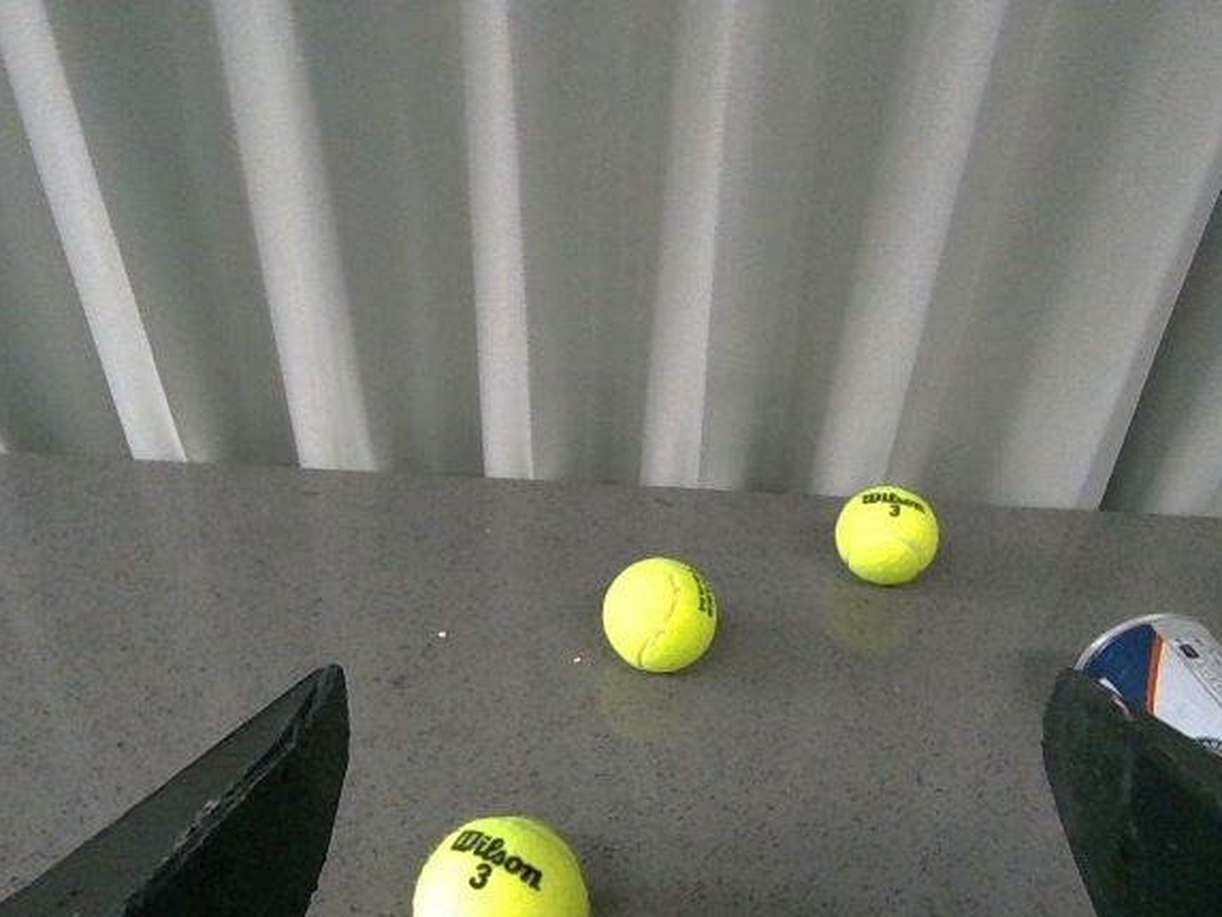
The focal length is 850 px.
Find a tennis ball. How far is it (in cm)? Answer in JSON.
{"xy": [500, 896], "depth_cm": 31.2}
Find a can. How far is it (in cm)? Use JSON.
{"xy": [1163, 662], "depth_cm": 40.6}
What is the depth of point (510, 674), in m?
0.50
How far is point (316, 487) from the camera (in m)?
0.68
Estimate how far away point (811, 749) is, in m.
0.46
